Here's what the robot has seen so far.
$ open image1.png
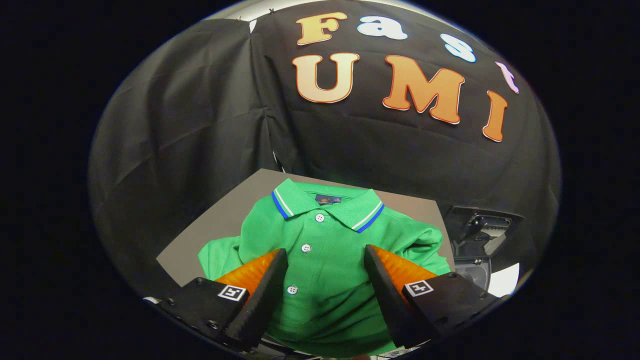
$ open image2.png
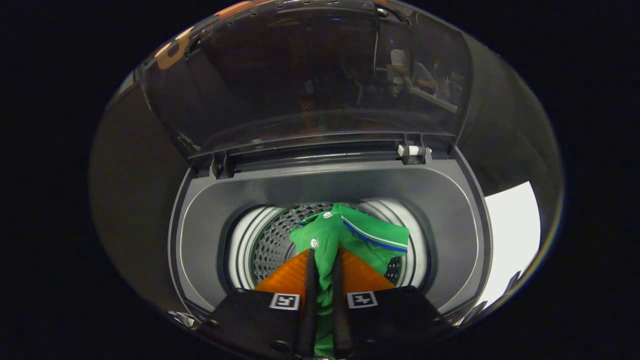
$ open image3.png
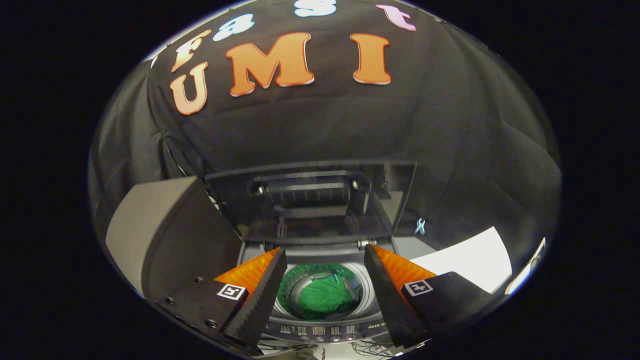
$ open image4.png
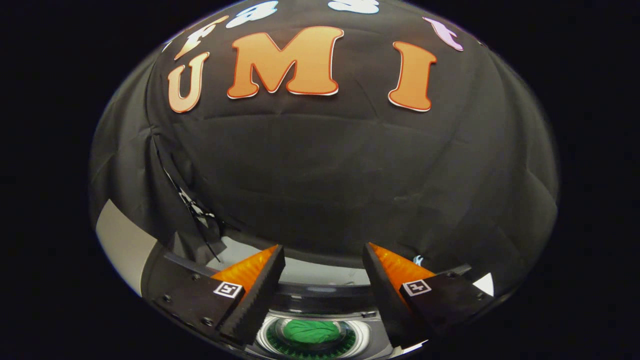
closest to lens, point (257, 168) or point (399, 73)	point (399, 73)
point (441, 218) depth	661 millimeters
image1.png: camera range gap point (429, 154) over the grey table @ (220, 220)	375 millimeters
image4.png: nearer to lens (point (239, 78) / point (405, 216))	point (239, 78)
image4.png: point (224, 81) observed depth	386 millimeters
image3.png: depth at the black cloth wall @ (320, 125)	669 millimeters
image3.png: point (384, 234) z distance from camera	368 millimeters
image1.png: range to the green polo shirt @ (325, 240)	158 millimeters
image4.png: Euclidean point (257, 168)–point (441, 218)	928 millimeters
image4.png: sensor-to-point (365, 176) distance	586 millimeters
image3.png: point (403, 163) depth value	233 millimeters
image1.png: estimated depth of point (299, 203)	189 millimeters
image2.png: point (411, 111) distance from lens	166 millimeters
